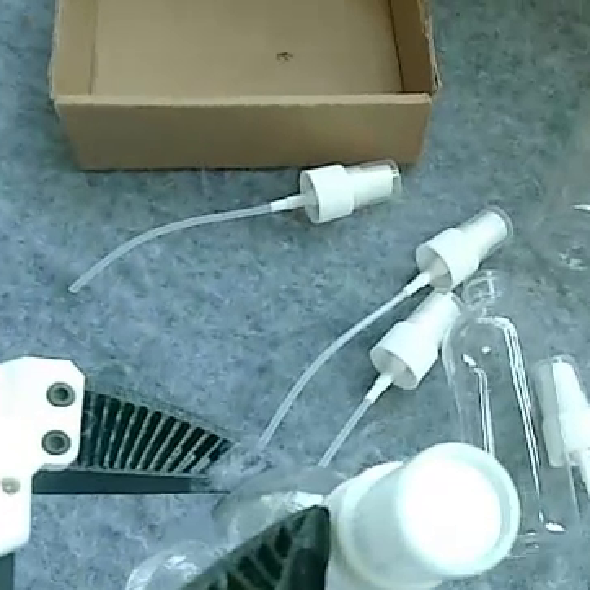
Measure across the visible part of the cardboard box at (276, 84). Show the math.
Actual size ~ 15.5 cm
Edges: (49, 84), (439, 84)
Apparent size = 439 - 49 = 390 px
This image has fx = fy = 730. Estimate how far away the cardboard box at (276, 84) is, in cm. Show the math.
Depth = focal length * actual size / apparent size = 730 * 15.5 / 390 = 29.0 cm
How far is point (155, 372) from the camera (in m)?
0.29
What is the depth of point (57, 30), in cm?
29.7
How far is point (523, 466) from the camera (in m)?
0.29
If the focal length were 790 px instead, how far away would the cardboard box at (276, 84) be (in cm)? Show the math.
Depth = focal length * actual size / apparent size = 790 * 15.5 / 390 = 31.4 cm
